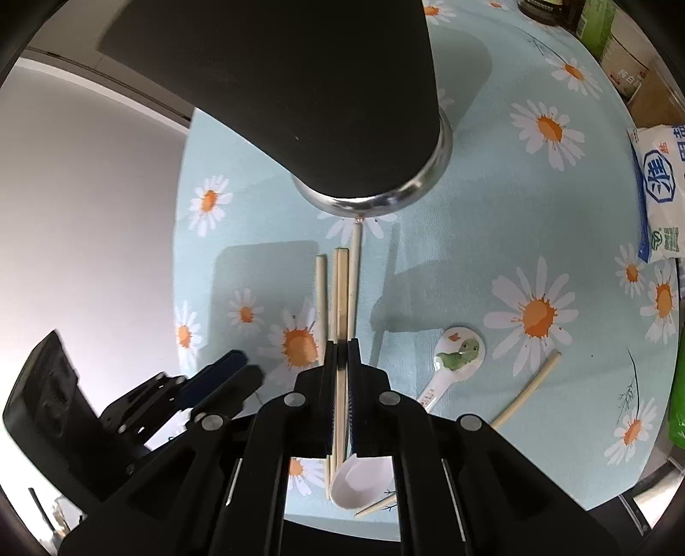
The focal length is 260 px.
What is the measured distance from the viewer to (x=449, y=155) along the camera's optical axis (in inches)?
5.65

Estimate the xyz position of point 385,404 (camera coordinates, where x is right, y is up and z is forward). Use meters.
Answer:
(0.014, -0.038, 0.076)

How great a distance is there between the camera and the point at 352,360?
10.4 cm

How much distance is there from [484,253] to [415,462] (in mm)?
123

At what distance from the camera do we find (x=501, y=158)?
0.430ft

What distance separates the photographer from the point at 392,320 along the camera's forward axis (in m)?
0.154

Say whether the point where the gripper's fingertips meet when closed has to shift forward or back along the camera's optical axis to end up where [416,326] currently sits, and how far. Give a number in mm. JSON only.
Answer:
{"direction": "forward", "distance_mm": 20}

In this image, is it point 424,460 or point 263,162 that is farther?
point 263,162

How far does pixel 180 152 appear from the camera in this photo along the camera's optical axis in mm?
1276

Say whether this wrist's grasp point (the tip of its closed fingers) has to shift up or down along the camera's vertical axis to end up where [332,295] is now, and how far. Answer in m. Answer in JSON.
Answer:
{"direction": "up", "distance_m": 0.029}

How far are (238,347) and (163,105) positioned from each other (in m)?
1.613

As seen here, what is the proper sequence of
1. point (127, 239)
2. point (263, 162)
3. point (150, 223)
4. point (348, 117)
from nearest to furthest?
point (348, 117), point (263, 162), point (127, 239), point (150, 223)

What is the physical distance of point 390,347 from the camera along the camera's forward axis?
15.4cm

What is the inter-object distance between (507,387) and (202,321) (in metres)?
0.243

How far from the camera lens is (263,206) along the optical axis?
0.634 feet

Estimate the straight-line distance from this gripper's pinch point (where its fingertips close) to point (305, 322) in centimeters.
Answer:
5.3

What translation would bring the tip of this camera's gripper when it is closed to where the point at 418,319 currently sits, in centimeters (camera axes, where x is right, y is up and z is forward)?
(4.5, 1.6, 2.0)

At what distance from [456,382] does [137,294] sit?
1.415 meters

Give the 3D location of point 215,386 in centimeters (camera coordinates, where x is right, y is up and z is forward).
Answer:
(-8.3, -6.8, 15.2)

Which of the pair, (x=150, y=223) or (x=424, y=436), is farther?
(x=150, y=223)

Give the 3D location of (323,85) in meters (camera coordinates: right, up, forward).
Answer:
(-0.005, 0.060, 0.062)

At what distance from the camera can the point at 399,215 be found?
15.5 centimetres

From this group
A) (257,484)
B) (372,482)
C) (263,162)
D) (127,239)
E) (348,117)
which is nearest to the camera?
(257,484)

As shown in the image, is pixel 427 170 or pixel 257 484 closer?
pixel 257 484

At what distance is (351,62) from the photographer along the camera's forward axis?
0.056 metres

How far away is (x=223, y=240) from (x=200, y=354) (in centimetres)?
10.7
